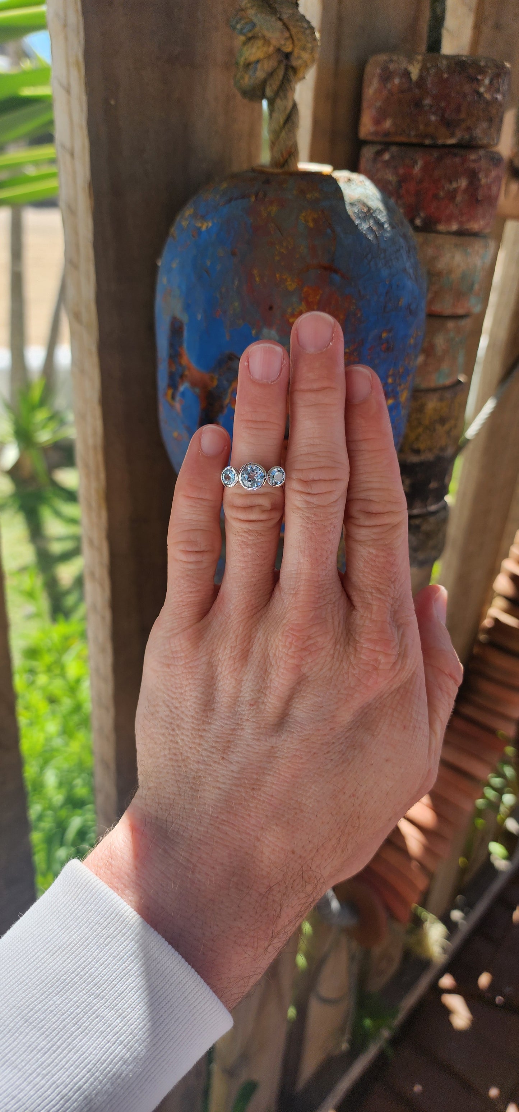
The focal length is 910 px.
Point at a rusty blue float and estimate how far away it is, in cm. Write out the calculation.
Pixel: (278, 281)
Edges: (158, 341), (409, 233)
Size in the image = sqrt((409 - 158)^2 + (341 - 233)^2) = 273 px
True size: about 11.0 cm
Depth = focal length * true size / size in the image = 910 * 11.0 / 273 = 36.7 cm
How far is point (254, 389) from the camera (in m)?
0.320
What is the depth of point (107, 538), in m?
0.471
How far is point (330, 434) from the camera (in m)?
0.327
